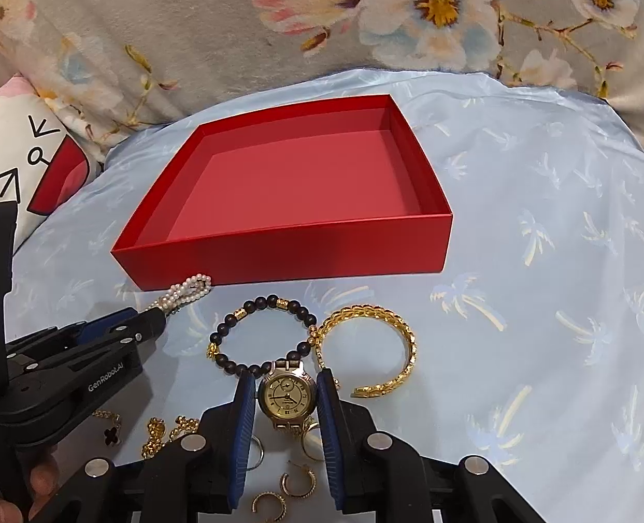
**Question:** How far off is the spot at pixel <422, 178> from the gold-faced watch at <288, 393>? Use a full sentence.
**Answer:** The real-world distance between the gold-faced watch at <288, 393> and the spot at pixel <422, 178> is approximately 20.0 cm.

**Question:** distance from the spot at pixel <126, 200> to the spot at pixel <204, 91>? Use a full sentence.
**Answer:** Measured in 3D, the distance from the spot at pixel <126, 200> to the spot at pixel <204, 91> is 24.6 cm.

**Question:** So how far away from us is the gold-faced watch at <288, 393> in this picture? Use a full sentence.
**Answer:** The gold-faced watch at <288, 393> lies at roughly 10.7 cm from the camera.

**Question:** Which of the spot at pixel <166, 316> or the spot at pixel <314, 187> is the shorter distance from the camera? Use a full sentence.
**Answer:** Comparing the spot at pixel <166, 316> with the spot at pixel <314, 187>, the nearer to the camera is the spot at pixel <166, 316>.

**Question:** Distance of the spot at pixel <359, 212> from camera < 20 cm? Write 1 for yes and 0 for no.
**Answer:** 0

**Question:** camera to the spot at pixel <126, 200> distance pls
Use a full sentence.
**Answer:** The z-distance from the camera to the spot at pixel <126, 200> is 37.1 cm.

